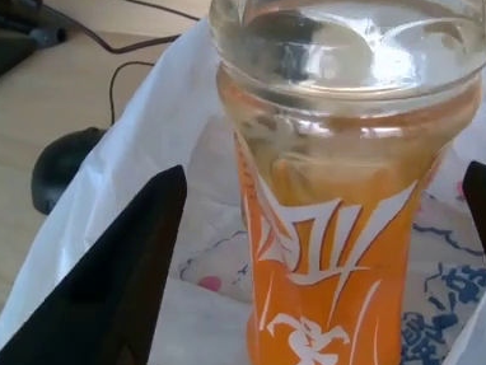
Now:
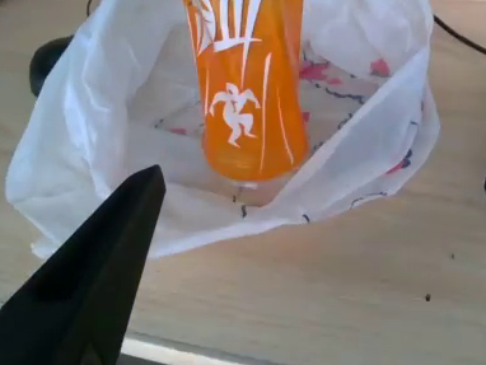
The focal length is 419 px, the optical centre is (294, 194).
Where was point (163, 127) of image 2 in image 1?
[191, 277]
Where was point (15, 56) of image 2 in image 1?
[24, 147]
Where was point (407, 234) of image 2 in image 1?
out of view
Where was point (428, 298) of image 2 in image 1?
out of view
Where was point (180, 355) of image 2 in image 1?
out of view
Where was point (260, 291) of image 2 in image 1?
out of view
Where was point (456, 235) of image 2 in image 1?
out of view
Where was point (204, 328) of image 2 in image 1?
out of view
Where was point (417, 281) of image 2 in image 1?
out of view
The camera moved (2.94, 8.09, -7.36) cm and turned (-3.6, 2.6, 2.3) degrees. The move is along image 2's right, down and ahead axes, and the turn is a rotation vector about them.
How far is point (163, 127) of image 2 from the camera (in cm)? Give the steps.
In image 1: (191, 277)
Lens distortion: small
Without the rotation = (191, 277) rotated by (3.6, -2.6, -2.3) degrees = (175, 255)
Shift in y = 255 − 127 = 128 px
Pixels from centre = 255 − 194 = 61 px
Depth = (focal length × move down − pixels from centre × move ahead) ÷ shift = (419 × 8.09 − 61 × (-7.36)) ÷ 128 = (3389.71 − (-448.96)) ÷ 128 = 3838.67 ÷ 128 = 30.0 cm
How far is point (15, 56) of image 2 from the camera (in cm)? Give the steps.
In image 1: (24, 147)
Lens distortion: small
Without the rotation = (24, 147) rotated by (3.6, -2.6, -2.3) degrees = (-8, 130)
Shift in y = 130 − 56 = 74 px
Pixels from centre = 130 − 194 = -64 px
Depth = (focal length × move down − pixels from centre × move ahead) ÷ shift = (419 × 8.09 − (-64) × (-7.36)) ÷ 74 = (3389.71 − 471.04) ÷ 74 = 2918.67 ÷ 74 = 39.4 cm
